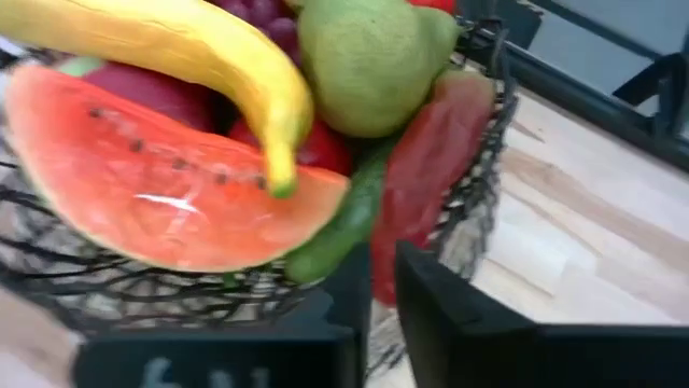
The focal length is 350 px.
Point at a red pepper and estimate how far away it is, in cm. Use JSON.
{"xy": [436, 149], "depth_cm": 16.4}
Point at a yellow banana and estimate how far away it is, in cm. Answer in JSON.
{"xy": [180, 38], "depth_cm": 16.0}
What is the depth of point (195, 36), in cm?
16.1
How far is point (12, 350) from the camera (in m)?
0.229
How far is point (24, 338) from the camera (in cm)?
23.2
